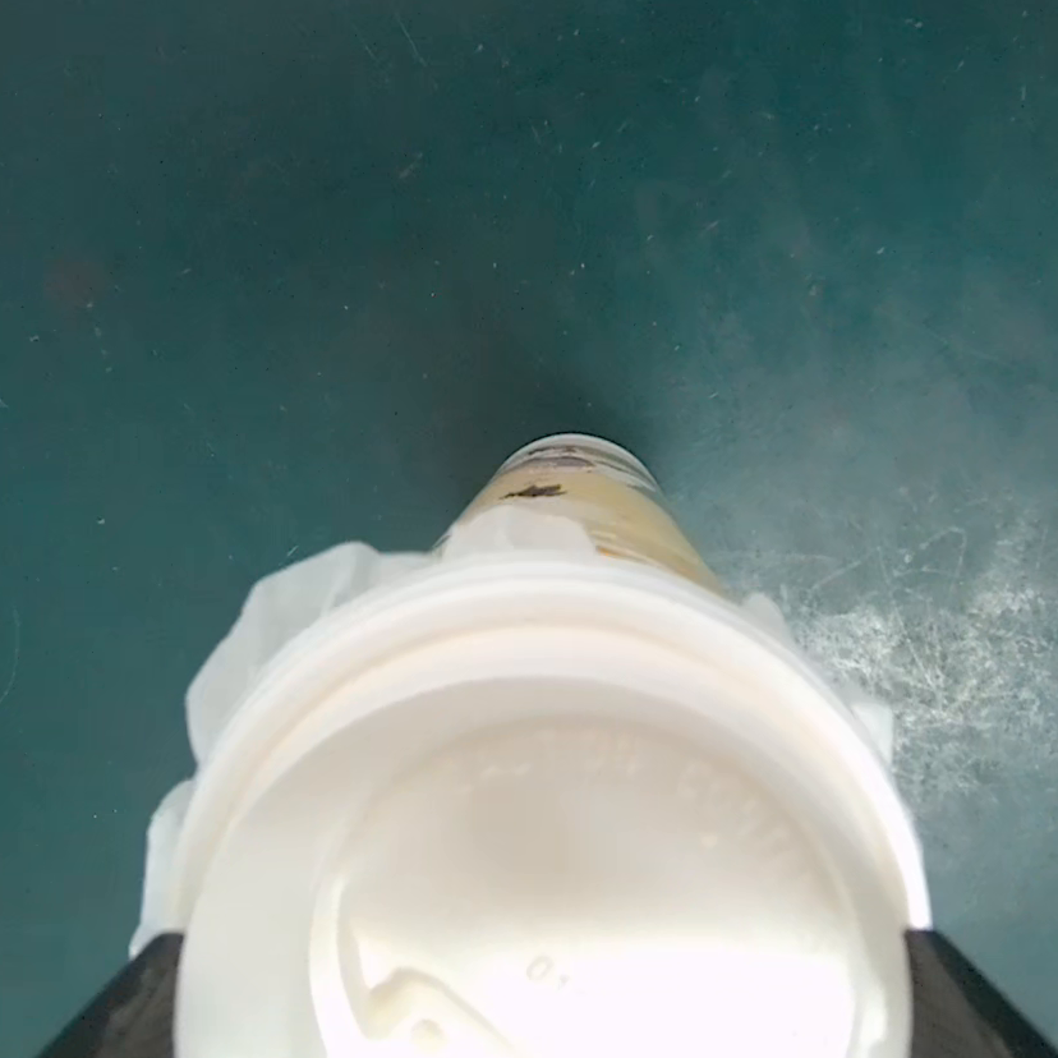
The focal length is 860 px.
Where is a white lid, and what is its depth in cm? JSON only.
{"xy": [550, 851], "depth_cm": 8.8}
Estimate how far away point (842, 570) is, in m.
0.263
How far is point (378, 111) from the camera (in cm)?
24.0
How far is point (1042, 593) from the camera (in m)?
0.260
